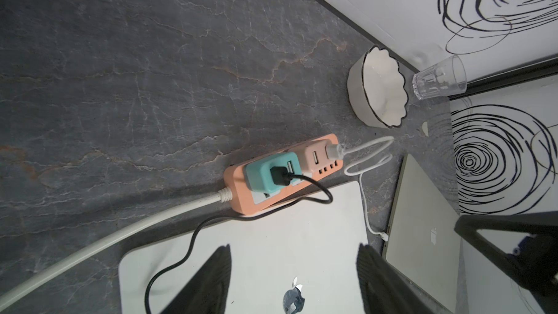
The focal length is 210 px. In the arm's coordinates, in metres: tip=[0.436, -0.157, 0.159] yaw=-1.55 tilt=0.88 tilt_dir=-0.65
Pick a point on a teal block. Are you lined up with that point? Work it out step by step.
Teal block: pixel (259, 179)
Spot straight below the gripper: (206, 211)
Error right in the picture ~ 0.024 m
Error up in the picture ~ 0.032 m
Picture right, in the arm's axes = (cos(yaw), sin(yaw)) = (cos(-1.55), sin(-1.55)) = (0.021, -1.000)
Picture up, in the arm's axes = (-sin(yaw), cos(yaw)) = (1.000, 0.021)
Move = error right * picture right + error up * picture up = 0.024 * (0.021, -1.000) + 0.032 * (1.000, 0.021) = (0.033, -0.023) m
Goal = tip + move = (0.436, -0.157) + (0.033, -0.023) = (0.469, -0.180) m
Distance to move = sqrt(0.033**2 + (-0.023)**2) = 0.040 m
Lined up (within 0.02 m)? 0.040 >= 0.02, so no
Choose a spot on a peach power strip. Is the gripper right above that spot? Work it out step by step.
Peach power strip: pixel (243, 201)
Spot straight below the gripper: (206, 211)
Error right in the picture ~ 0.026 m
Error up in the picture ~ 0.011 m
Picture right, in the arm's axes = (cos(yaw), sin(yaw)) = (cos(-1.55), sin(-1.55)) = (0.021, -1.000)
Picture up, in the arm's axes = (-sin(yaw), cos(yaw)) = (1.000, 0.021)
Move = error right * picture right + error up * picture up = 0.026 * (0.021, -1.000) + 0.011 * (1.000, 0.021) = (0.012, -0.026) m
Goal = tip + move = (0.436, -0.157) + (0.012, -0.026) = (0.448, -0.183) m
Distance to move = sqrt(0.012**2 + (-0.026)**2) = 0.029 m
Lined up (within 0.02 m)? 0.029 >= 0.02, so no
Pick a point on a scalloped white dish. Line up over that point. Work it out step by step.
Scalloped white dish: pixel (378, 97)
Spot straight below the gripper: (206, 211)
Error right in the picture ~ 0.310 m
Error up in the picture ~ 0.178 m
Picture right, in the arm's axes = (cos(yaw), sin(yaw)) = (cos(-1.55), sin(-1.55)) = (0.021, -1.000)
Picture up, in the arm's axes = (-sin(yaw), cos(yaw)) = (1.000, 0.021)
Move = error right * picture right + error up * picture up = 0.310 * (0.021, -1.000) + 0.178 * (1.000, 0.021) = (0.185, -0.306) m
Goal = tip + move = (0.436, -0.157) + (0.185, -0.306) = (0.621, -0.463) m
Distance to move = sqrt(0.185**2 + (-0.306)**2) = 0.358 m
Already lined up (within 0.02 m)? 0.358 >= 0.02, so no
